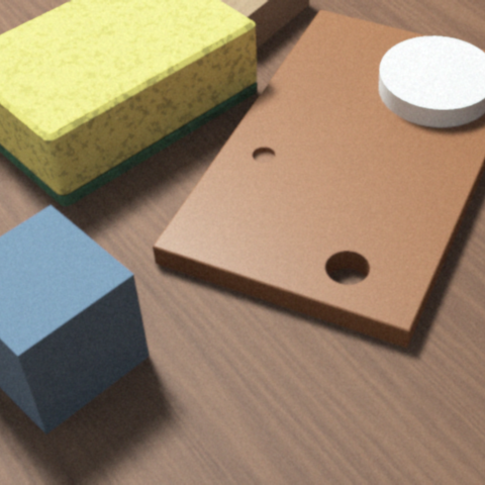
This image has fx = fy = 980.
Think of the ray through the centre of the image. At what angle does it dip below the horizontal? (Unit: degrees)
48
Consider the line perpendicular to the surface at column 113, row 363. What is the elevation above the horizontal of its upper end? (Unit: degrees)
0
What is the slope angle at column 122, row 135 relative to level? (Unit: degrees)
90
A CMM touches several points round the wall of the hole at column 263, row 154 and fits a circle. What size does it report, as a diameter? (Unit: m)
0.010
